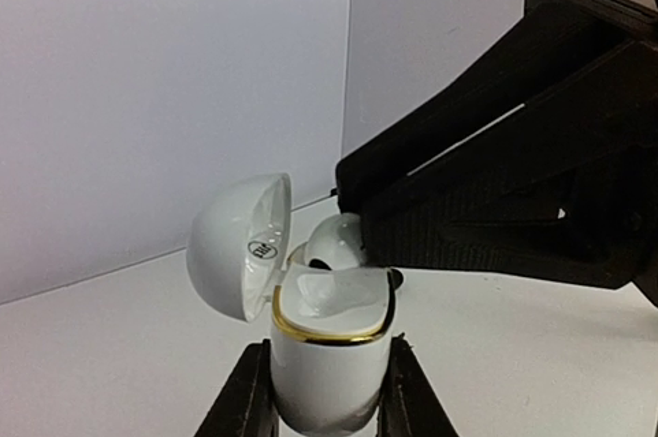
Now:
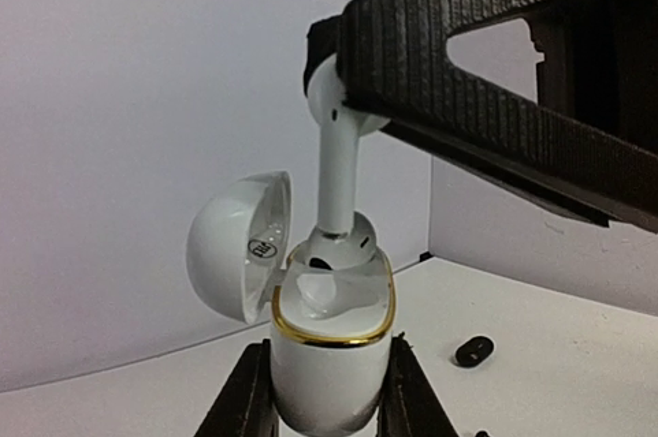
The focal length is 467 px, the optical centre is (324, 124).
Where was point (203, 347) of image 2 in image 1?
[109, 276]
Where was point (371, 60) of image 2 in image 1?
moved
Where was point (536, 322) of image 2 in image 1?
hidden
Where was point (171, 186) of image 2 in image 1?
[78, 105]
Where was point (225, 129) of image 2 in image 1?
[134, 48]
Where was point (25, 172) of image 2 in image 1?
out of view
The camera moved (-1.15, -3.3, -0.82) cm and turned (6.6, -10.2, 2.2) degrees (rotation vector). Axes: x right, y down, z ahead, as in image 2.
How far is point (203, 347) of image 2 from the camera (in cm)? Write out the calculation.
Match in image 1: (109, 276)
Lens distortion: too large to triangulate
Depth by eye ≈ 62.9 cm
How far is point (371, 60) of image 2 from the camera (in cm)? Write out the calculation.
Match in image 1: it moved, so can't triangulate
Depth by eye ≈ 6.4 cm
